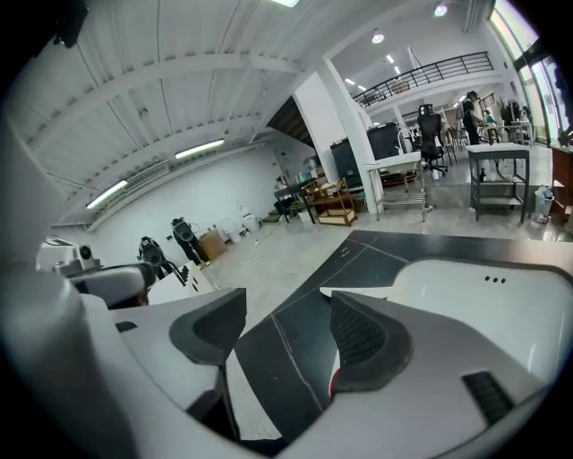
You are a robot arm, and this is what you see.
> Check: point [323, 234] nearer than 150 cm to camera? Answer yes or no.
No
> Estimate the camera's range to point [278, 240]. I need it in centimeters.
269.7 cm or so.
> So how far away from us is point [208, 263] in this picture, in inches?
The depth is 119.2 in.
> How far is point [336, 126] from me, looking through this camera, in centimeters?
270.9 cm.
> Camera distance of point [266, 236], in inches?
Approximately 128.4 in.
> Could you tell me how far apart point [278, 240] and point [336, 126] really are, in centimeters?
I'd say 294.3 cm.
